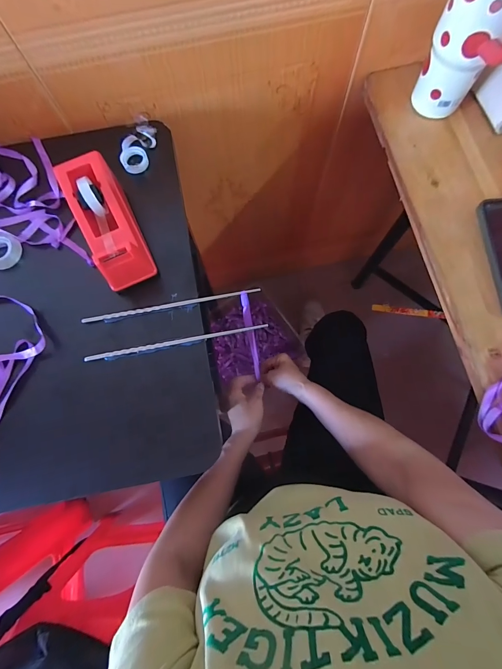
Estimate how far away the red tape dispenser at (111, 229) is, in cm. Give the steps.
Opposite edges: (77, 156), (136, 284)
Physical size: about 17.4 cm
Size in pixels = sqrt((136 - 77)^2 + (284 - 156)^2) = 141 px
Focal length: about 310 px
Distance = focal length * physical size / size in pixels = 310 * 17.4 / 141 = 38.3 cm
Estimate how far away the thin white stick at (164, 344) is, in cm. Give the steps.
Opposite edges: (84, 361), (268, 326)
Physical size: about 23.0 cm
Size in pixels = sqrt((268 - 84)^2 + (361 - 326)^2) = 187 px
Distance = focal length * physical size / size in pixels = 310 * 23.0 / 187 = 38.1 cm
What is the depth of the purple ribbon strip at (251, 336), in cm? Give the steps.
Opposite edges: (243, 292), (259, 380)
Physical size: about 14.2 cm
Size in pixels = sqrt((259 - 243)^2 + (380 - 292)^2) = 89 px
Distance = focal length * physical size / size in pixels = 310 * 14.2 / 89 = 49.5 cm
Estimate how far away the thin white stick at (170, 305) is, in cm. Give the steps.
Opposite edges: (81, 323), (260, 289)
Physical size: about 22.7 cm
Size in pixels = sqrt((260 - 81)^2 + (323 - 289)^2) = 182 px
Distance = focal length * physical size / size in pixels = 310 * 22.7 / 182 = 38.7 cm
